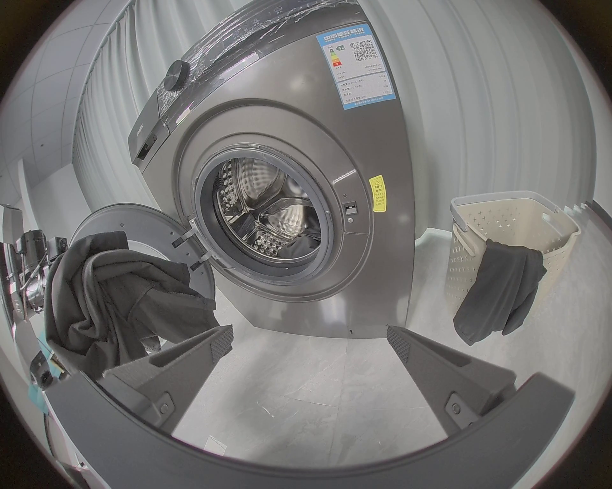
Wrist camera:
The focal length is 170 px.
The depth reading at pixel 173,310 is 0.199 m.
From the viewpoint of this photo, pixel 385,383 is 0.357 m away.
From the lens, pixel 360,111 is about 0.166 m away.
